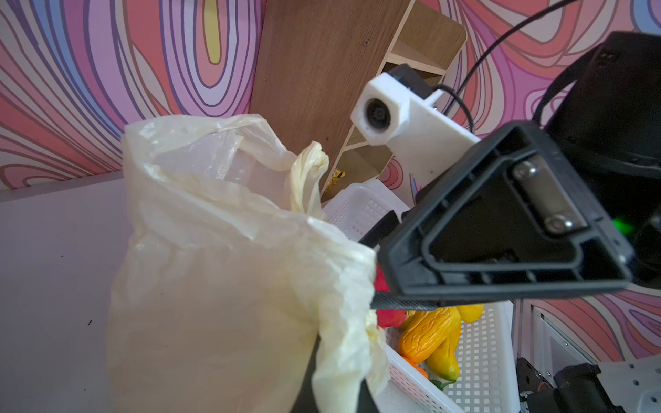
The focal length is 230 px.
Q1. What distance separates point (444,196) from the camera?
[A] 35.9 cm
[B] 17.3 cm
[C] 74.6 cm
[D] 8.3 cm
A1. [D]

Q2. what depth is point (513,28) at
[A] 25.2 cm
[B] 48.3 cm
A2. [B]

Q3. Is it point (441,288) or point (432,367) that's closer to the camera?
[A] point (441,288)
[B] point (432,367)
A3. [A]

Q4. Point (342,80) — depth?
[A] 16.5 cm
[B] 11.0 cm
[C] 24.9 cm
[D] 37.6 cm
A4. [D]

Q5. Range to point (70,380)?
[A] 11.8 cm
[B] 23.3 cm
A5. [B]

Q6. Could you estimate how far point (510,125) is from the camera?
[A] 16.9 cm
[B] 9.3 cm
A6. [B]

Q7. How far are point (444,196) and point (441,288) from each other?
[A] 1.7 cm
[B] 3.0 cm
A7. [B]

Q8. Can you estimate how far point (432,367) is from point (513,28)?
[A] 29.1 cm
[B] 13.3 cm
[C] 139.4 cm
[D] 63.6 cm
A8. [D]

